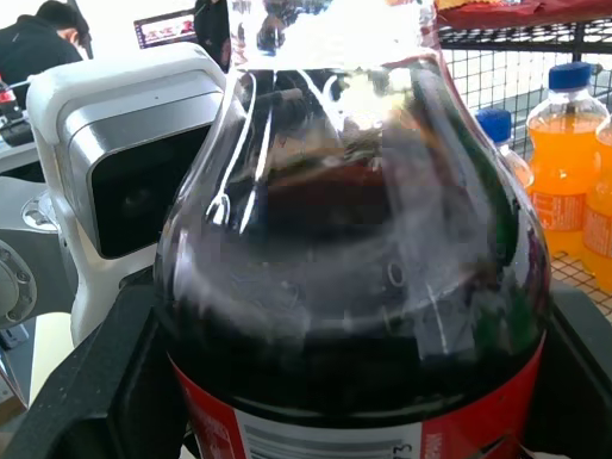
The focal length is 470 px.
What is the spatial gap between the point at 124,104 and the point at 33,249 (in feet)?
0.37

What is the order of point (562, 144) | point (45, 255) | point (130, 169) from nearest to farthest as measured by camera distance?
point (130, 169) → point (45, 255) → point (562, 144)

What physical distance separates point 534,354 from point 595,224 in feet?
1.10

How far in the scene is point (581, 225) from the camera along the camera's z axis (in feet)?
1.20

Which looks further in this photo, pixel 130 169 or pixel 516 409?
pixel 130 169

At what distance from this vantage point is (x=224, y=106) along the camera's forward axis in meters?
0.07

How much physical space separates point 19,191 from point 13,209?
0.01 m

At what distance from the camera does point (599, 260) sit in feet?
1.14

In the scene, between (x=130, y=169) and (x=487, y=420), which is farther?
(x=130, y=169)

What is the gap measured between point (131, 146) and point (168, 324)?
2.08 inches

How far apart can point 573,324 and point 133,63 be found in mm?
107

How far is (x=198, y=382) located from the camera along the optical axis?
6.0cm

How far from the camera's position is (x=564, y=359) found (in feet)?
0.22

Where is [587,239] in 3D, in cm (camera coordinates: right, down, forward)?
(21.3, 0.7, 35.4)

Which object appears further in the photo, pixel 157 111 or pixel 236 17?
pixel 157 111

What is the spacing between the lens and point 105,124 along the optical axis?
0.342 ft

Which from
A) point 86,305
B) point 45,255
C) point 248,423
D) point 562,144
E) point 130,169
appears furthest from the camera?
point 562,144

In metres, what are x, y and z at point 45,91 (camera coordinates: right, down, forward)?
(-0.058, -0.031, 0.103)

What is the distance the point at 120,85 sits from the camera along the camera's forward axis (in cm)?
11.0

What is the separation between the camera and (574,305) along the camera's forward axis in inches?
2.78

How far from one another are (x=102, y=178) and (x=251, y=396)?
68mm

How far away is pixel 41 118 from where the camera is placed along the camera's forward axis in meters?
0.10

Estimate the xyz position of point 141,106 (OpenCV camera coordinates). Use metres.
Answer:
(-0.038, -0.029, 0.110)
